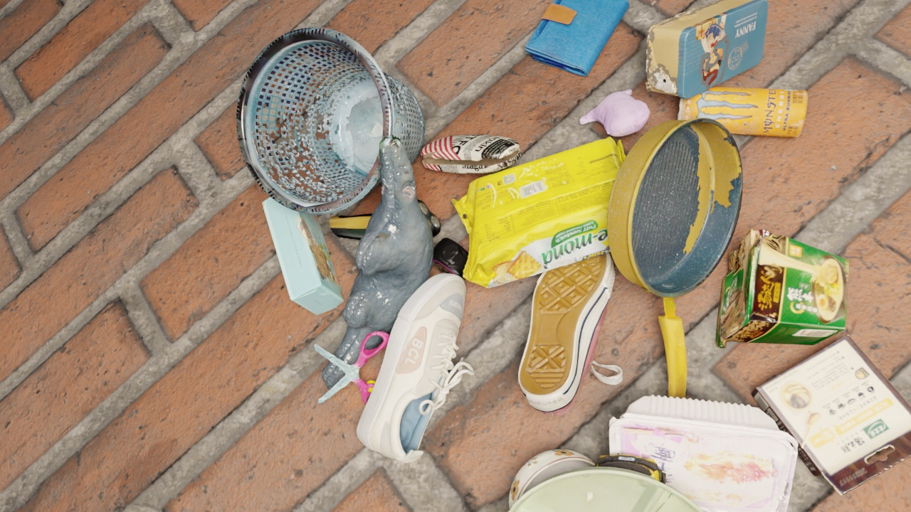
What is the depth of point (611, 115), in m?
0.850
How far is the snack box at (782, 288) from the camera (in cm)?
71.4
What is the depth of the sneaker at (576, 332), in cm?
77.5
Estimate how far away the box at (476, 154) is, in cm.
90.0
